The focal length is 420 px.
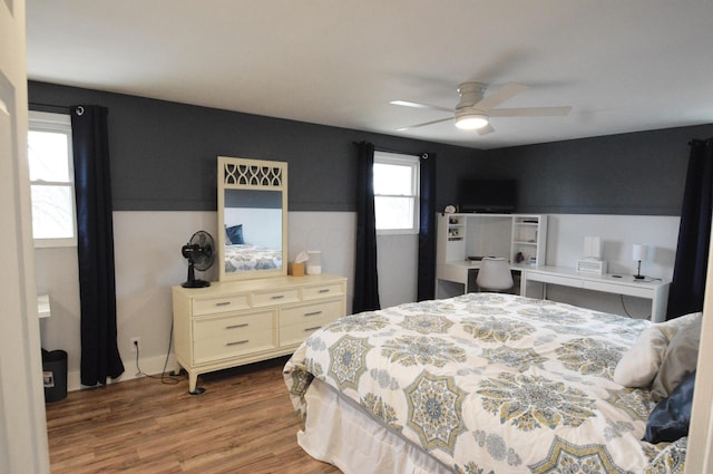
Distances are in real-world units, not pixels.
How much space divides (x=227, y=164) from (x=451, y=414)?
2.89m

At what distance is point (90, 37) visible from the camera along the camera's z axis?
2176mm

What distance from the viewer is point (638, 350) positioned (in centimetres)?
178

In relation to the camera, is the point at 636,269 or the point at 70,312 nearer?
the point at 70,312

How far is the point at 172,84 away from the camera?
118 inches

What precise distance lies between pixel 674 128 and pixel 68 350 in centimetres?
584

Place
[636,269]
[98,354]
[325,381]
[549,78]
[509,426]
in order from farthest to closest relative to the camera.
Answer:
[636,269] → [98,354] → [549,78] → [325,381] → [509,426]

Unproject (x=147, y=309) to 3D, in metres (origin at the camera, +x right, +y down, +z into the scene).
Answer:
(-1.77, 0.61, 3.51)

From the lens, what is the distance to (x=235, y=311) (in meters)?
3.37

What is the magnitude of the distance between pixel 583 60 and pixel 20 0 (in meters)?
2.60

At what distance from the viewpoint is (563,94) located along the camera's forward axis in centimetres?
306

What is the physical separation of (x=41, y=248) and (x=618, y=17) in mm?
3833

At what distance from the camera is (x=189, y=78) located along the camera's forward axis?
2869mm

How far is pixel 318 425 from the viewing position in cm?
246

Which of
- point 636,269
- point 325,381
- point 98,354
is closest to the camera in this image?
point 325,381

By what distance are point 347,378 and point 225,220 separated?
2122 millimetres

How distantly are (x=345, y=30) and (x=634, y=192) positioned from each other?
3.93 meters

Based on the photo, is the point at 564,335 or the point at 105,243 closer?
the point at 564,335

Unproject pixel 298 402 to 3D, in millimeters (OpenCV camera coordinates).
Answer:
(-361, 1017, 2562)

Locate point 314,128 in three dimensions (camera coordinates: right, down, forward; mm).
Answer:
(-436, -1129, 4340)

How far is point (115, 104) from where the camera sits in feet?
10.7

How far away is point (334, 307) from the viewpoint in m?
3.98

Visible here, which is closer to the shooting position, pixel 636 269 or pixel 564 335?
pixel 564 335
